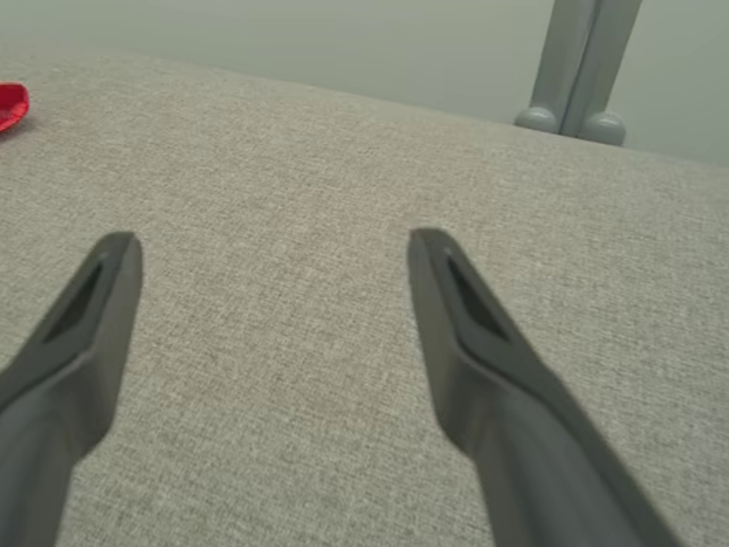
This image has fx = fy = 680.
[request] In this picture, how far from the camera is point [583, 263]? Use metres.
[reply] Approximately 0.28 metres
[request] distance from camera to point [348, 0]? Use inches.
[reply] Approximately 24 inches
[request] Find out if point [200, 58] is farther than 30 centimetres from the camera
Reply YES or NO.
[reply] YES
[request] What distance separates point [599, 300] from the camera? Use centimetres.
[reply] Approximately 26 centimetres
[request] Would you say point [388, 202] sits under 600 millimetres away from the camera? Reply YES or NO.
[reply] YES
